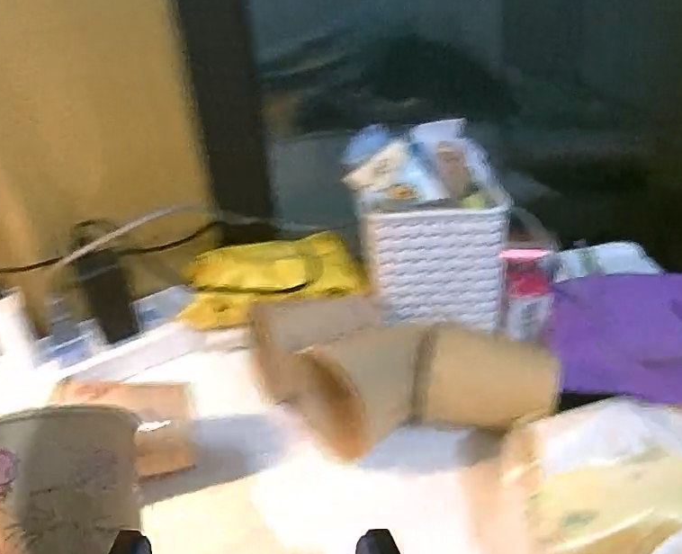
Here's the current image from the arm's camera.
<question>How far from the camera would you say point x=559, y=150 is, in inches?</question>
<answer>approx. 27.2 inches</answer>
<question>depth of point x=94, y=219
Answer in inches.</question>
<answer>approx. 15.7 inches</answer>
<question>How far are point x=552, y=429 and point x=246, y=377 from each other, in inches?</question>
<answer>approx. 9.2 inches</answer>
<question>I'm trying to figure out if point x=444, y=469 or point x=552, y=429 is closer to the camera. Which?</question>
<answer>point x=552, y=429</answer>
<question>So how far away from us is point x=27, y=202 in this picture, in inches?</question>
<answer>approx. 14.9 inches</answer>
<question>How far off is point x=246, y=377 from whoever took this picture, in inches?</question>
<answer>approx. 16.0 inches</answer>
